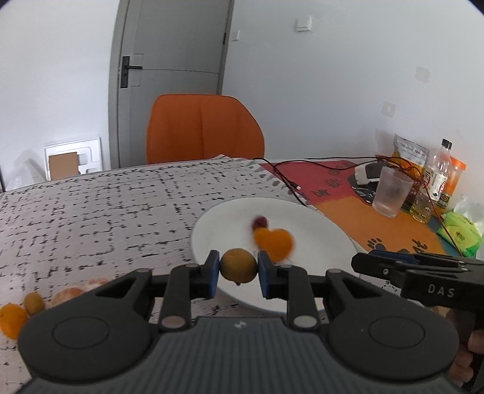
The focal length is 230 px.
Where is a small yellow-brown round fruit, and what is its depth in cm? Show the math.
Position in the image: (238, 265)
Endpoints: (231, 281), (246, 251)
Apparent size = √((246 - 231)² + (281 - 251)²) = 34 px
Real size ≈ 2.1 cm
Distance from the camera = focal length × real size / apparent size = 230 × 2.1 / 34 = 14.2 cm
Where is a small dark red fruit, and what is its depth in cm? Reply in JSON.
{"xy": [260, 222], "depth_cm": 30.7}
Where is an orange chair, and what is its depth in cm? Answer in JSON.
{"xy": [204, 130], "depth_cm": 81.0}
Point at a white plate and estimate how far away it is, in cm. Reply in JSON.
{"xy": [302, 212], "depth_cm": 33.1}
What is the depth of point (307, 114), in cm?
100.1
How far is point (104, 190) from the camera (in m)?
0.367
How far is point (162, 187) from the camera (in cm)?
40.4
